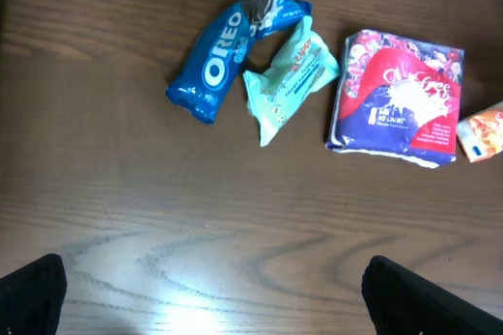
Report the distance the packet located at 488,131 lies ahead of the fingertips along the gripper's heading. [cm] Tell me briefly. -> About 26.3cm, forward only.
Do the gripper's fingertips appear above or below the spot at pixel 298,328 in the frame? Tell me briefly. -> The gripper's fingertips appear above the spot at pixel 298,328 in the frame.
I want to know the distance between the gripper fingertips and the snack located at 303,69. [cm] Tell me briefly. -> About 27.1cm.
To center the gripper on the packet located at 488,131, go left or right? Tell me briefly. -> Right!
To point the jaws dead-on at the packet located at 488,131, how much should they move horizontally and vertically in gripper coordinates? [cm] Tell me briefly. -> It's 31.4cm to the right and 5.3cm down.
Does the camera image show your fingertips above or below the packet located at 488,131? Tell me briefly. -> The fingertips appear below the packet located at 488,131 in the camera image.
